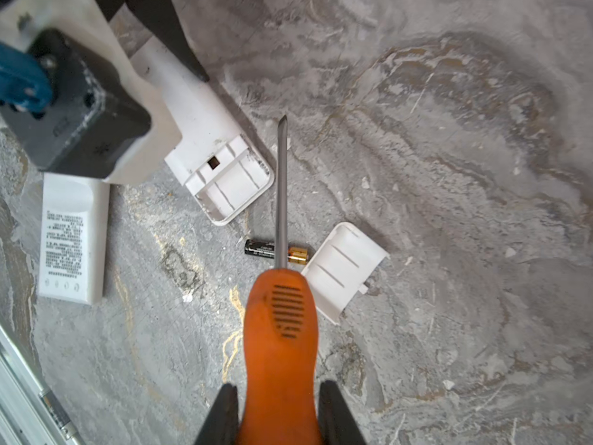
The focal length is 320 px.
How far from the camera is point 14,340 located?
0.827 feet

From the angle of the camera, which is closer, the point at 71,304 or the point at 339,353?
the point at 339,353

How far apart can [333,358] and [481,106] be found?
17.9 cm

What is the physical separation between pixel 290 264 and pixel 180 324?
94 millimetres

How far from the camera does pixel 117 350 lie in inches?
9.46

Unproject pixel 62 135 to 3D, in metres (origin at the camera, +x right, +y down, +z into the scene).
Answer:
(-0.068, -0.023, 0.087)

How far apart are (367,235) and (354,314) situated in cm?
5.0

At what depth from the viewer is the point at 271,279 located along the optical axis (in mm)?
97

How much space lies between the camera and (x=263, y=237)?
8.81 inches

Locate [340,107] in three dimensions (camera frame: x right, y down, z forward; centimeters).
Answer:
(2.8, -7.2, 21.5)

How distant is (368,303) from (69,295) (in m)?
0.22

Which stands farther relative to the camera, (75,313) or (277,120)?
(75,313)

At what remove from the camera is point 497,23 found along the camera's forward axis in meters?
0.20

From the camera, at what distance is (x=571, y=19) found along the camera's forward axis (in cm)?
19.8

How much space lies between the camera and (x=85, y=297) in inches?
8.86

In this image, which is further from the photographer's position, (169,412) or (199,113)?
(169,412)

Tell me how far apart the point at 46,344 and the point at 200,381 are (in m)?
0.14

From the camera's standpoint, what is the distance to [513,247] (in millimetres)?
205

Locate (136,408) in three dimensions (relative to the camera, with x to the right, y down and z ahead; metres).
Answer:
(-0.124, 0.135, 0.239)

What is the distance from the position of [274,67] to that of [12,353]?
0.31 metres

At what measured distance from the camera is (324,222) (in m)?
0.22
